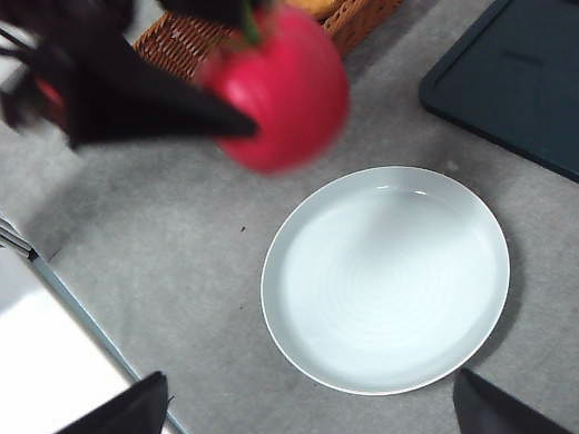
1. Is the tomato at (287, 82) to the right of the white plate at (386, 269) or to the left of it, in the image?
left
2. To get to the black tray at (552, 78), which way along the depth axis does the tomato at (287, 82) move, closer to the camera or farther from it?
farther
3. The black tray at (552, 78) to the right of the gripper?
yes
